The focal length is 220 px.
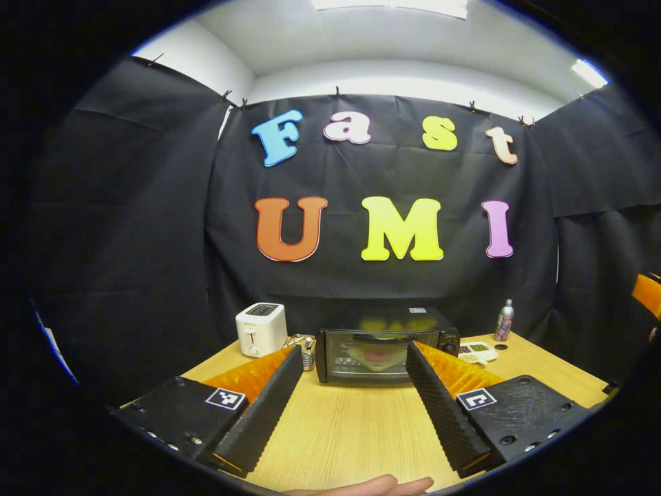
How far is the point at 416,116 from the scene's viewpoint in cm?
85.5

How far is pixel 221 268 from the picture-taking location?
89.7cm

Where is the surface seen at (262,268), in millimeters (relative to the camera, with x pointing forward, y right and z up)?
(867, -278, -92)

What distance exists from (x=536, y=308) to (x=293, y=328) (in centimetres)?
111.2

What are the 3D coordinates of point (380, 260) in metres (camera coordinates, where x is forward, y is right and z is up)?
(0.824, 0.190, -0.052)

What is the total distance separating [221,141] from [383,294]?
3.692ft

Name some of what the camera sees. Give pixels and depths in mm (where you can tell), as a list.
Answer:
- divided white dish [476,352]: 496 mm
- wooden counter [346,434]
- small wire basket [305,341]
- bottle [505,319]: 533 mm
- white toaster [260,328]: 564 mm

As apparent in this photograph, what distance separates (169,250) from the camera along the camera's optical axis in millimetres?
680

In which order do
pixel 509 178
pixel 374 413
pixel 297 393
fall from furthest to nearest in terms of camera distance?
1. pixel 509 178
2. pixel 297 393
3. pixel 374 413

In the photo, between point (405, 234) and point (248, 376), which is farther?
point (405, 234)

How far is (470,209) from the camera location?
0.78 metres

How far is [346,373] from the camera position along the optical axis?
0.44m

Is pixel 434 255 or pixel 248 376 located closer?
pixel 248 376

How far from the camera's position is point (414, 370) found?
112mm

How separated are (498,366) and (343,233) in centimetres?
76.1

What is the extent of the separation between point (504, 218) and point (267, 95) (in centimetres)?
144.2

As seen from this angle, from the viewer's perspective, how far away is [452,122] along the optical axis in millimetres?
831

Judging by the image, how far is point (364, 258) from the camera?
2.722 feet
